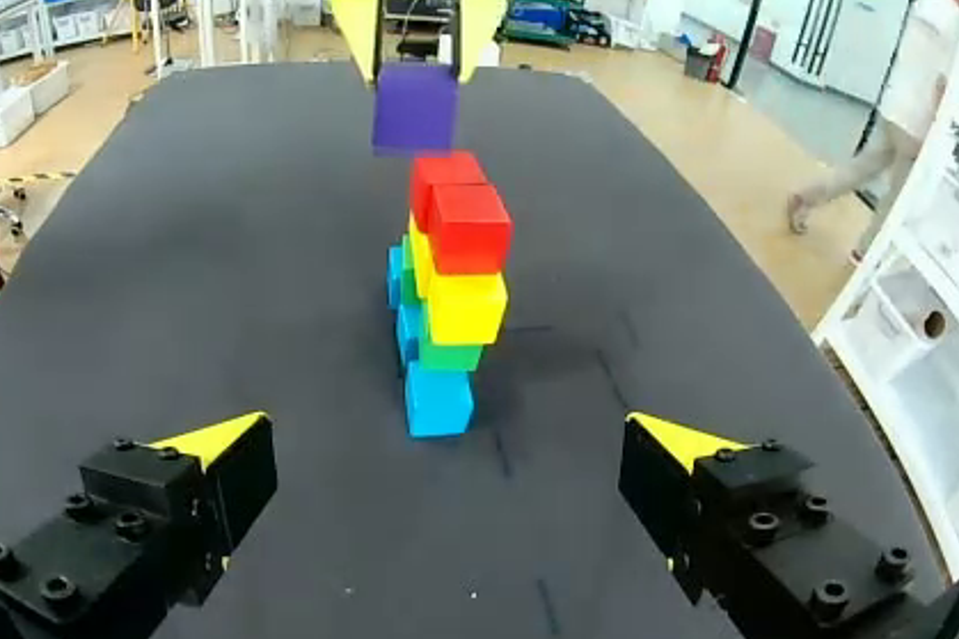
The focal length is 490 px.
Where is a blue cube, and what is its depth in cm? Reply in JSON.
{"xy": [438, 395], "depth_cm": 23.5}
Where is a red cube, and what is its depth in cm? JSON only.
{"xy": [468, 211], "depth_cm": 20.4}
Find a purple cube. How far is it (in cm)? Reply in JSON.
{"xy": [413, 90], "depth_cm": 17.2}
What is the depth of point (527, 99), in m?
0.648
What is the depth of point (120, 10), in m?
3.028
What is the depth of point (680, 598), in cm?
18.0
